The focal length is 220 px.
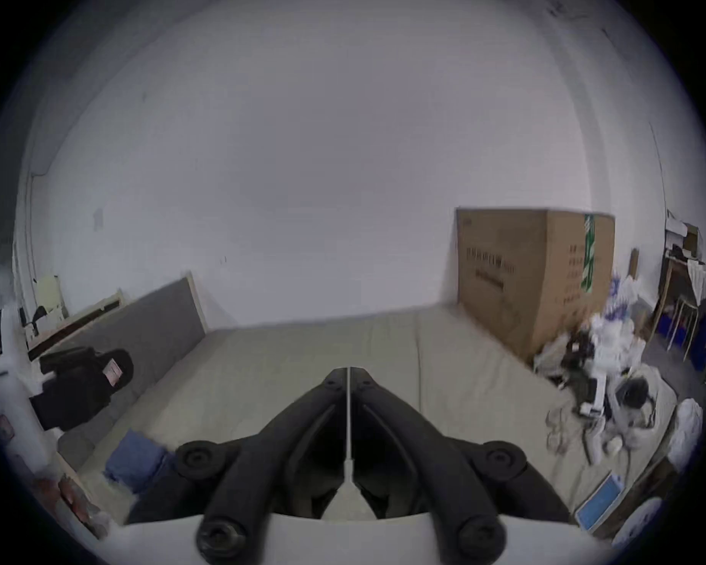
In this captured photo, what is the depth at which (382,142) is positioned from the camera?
891mm

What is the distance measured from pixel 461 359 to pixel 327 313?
2.314ft

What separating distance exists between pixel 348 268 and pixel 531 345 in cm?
85.6

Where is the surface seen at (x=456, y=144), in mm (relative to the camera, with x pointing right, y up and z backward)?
(533, 702, -884)

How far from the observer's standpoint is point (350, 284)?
109.3 cm

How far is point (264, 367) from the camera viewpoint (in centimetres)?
75.6

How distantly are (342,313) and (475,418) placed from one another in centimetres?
82.2

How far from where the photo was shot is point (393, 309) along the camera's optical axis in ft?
3.692

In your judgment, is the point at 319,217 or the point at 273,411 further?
the point at 319,217

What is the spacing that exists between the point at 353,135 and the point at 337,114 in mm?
143

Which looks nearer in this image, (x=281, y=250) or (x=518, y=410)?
(x=518, y=410)

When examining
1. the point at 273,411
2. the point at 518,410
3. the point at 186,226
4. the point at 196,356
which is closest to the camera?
the point at 518,410

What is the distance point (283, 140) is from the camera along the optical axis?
876 mm

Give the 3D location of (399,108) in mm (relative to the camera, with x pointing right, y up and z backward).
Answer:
(234, 858, -831)

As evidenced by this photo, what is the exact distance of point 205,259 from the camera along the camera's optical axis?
3.422 feet

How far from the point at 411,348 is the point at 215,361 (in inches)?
33.26

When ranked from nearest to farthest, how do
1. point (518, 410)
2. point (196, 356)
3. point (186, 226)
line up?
point (518, 410) < point (196, 356) < point (186, 226)

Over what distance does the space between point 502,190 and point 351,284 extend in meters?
0.999

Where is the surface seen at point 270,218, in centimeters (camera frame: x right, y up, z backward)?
(-40.5, 31.5, -99.3)

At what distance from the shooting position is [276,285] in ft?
3.584

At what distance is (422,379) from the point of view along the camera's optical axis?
605 millimetres

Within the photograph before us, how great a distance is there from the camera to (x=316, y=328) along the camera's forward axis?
104.4cm
